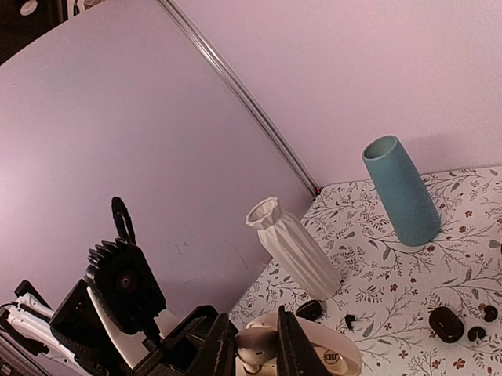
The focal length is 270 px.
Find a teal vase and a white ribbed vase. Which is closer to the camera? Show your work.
Teal vase: pixel (403, 193), depth ≈ 40.2 cm
White ribbed vase: pixel (283, 235), depth ≈ 44.9 cm
Compare the depths: 40.2 < 44.9
Closer to the camera: teal vase
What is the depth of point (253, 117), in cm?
85.2
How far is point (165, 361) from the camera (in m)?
0.136
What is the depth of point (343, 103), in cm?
62.3
